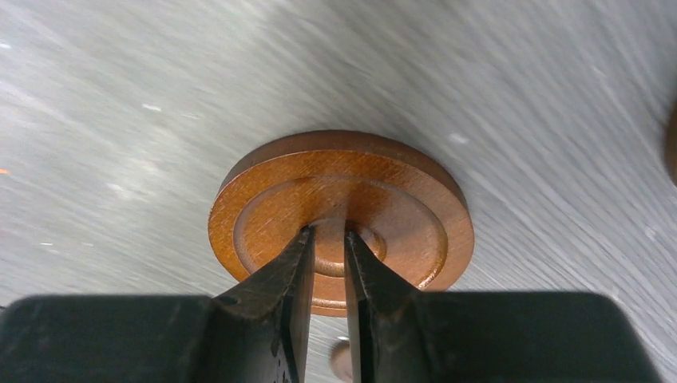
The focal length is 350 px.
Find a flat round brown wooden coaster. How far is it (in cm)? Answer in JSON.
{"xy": [400, 199], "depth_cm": 12.8}
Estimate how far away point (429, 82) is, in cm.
10.3
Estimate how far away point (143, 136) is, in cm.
12.4
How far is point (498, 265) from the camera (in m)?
0.163
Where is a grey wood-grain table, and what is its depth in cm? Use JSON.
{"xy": [119, 96], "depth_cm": 11.4}
